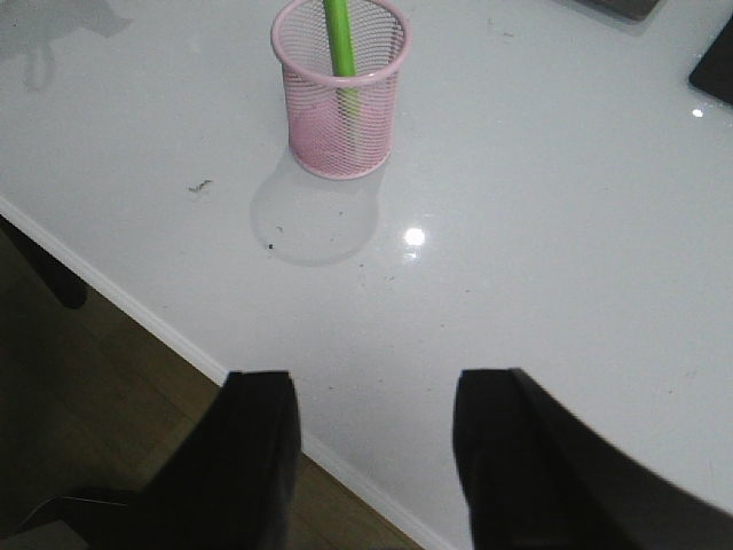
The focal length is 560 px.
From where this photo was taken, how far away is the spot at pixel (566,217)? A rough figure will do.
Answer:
Approximately 42 centimetres
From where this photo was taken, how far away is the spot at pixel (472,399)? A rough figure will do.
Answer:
Approximately 10 centimetres
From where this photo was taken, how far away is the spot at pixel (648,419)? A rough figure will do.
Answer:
Approximately 35 centimetres
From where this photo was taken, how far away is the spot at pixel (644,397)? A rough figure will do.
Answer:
Approximately 35 centimetres
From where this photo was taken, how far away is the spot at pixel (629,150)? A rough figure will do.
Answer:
Approximately 46 centimetres
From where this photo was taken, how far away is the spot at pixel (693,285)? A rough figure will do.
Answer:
Approximately 40 centimetres
